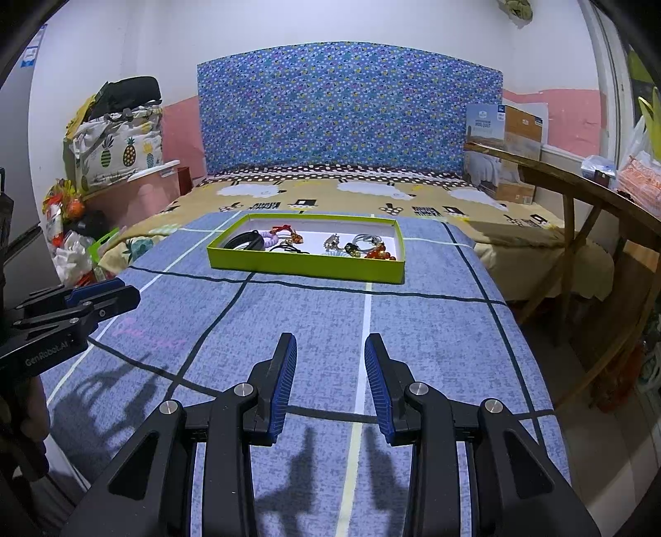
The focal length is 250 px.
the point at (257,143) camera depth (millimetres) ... 1362
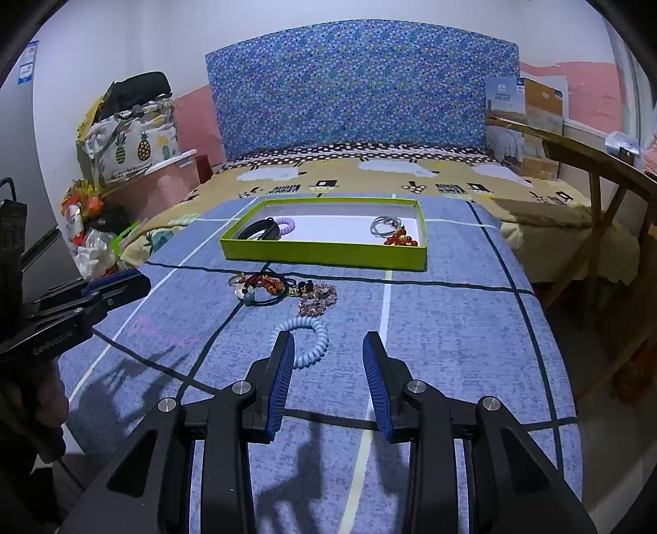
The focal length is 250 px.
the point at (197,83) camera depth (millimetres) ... 1139
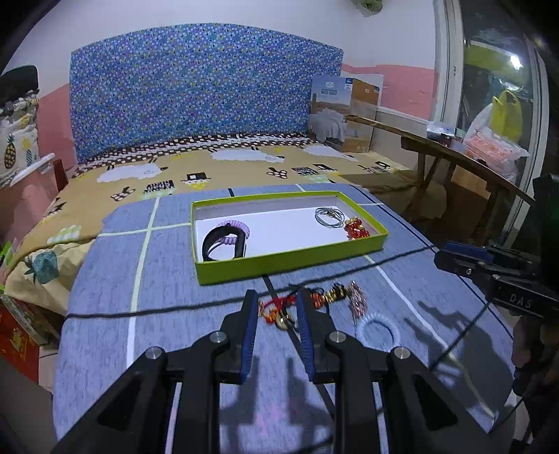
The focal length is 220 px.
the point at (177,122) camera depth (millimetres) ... 1084
